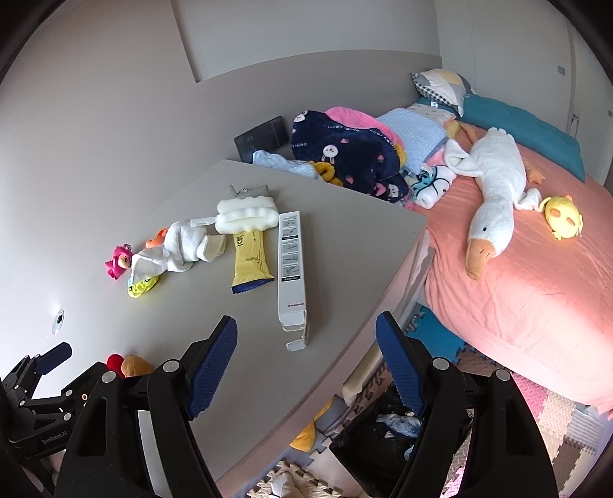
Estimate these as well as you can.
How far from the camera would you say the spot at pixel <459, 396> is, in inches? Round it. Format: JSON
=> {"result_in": 2}
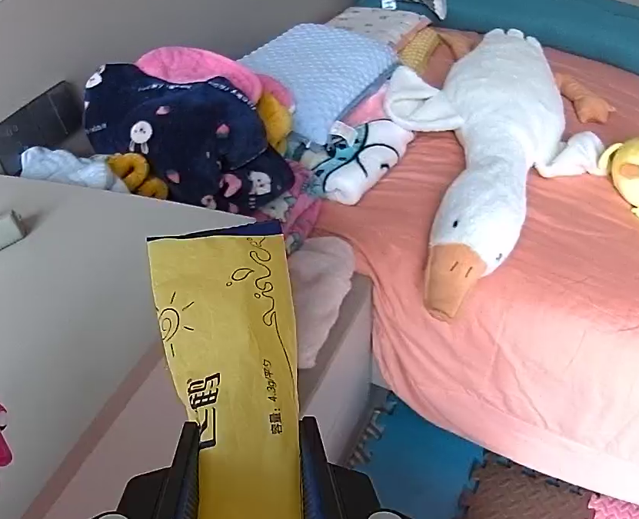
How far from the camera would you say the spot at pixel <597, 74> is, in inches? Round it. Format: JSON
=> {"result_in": 50}
